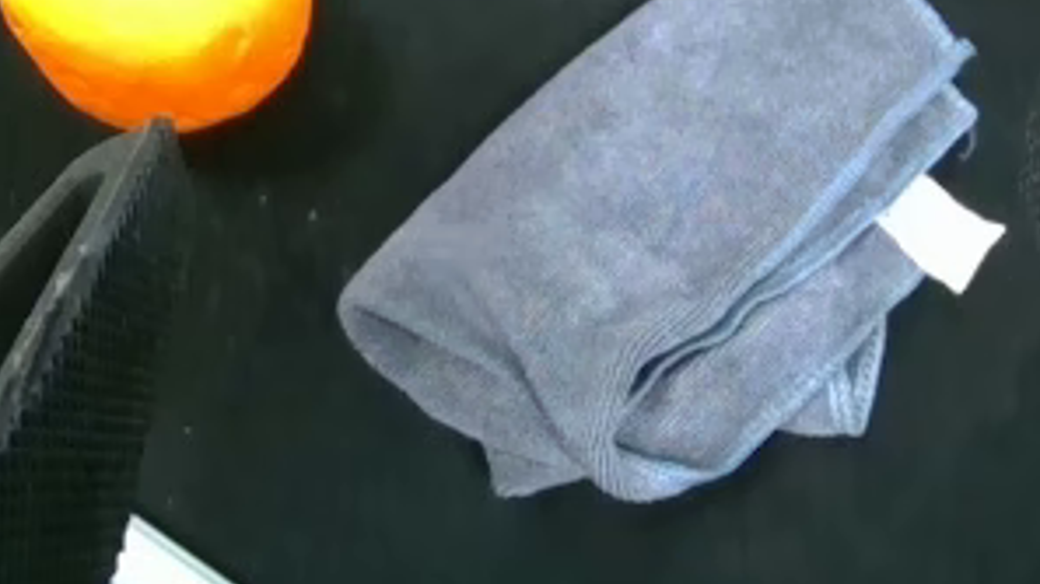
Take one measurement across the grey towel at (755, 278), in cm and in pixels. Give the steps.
Actual span ≈ 11.8 cm
Opposite edges: (553, 76), (875, 398)
Span in the image = √((875 - 553)² + (398 - 76)²) = 455 px
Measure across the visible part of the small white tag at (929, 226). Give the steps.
Actual span ≈ 2.8 cm
Opposite edges: (893, 202), (980, 261)
Span in the image = √((980 - 893)² + (261 - 202)²) = 105 px
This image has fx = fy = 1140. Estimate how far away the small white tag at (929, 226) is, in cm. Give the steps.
Distance = focal length × actual span / span in the image = 1140 × 2.8 / 105 = 30.4 cm
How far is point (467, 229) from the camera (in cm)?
27.2
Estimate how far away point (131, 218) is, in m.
0.109
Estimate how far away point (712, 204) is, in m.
0.293
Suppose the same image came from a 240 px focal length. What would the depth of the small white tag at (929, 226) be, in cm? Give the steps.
Distance = focal length × actual span / span in the image = 240 × 2.8 / 105 = 6.4 cm
